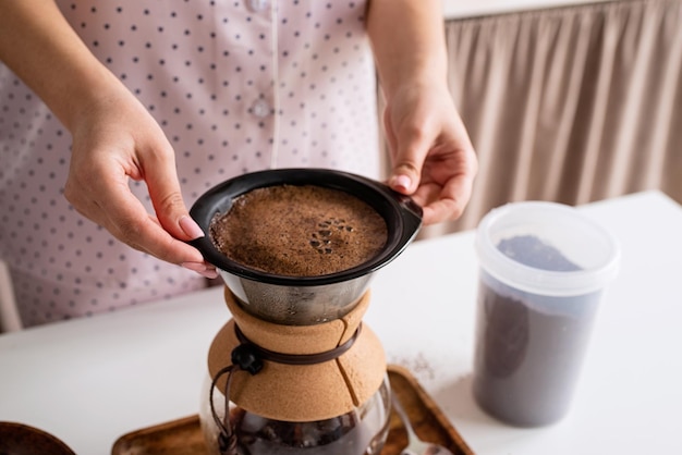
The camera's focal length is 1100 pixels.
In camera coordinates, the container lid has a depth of 823 mm.
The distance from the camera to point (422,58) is 901 mm.
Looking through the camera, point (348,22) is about 968 mm away.
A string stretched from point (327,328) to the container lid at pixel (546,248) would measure 209 mm.
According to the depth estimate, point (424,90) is 864 mm from the camera.
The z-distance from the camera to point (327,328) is 701 mm.
